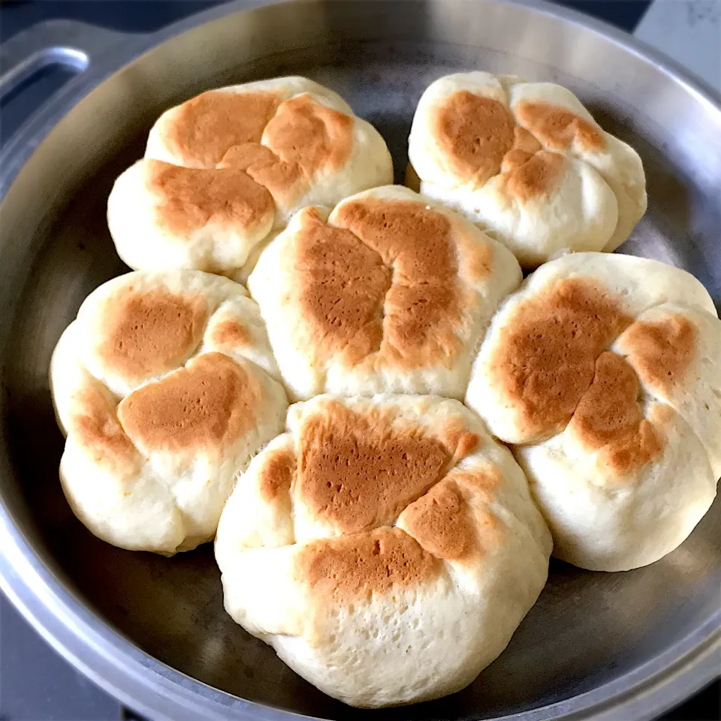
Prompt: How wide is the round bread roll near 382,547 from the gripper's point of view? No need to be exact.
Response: 4 inches

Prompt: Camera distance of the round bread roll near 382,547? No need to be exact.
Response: 12 inches

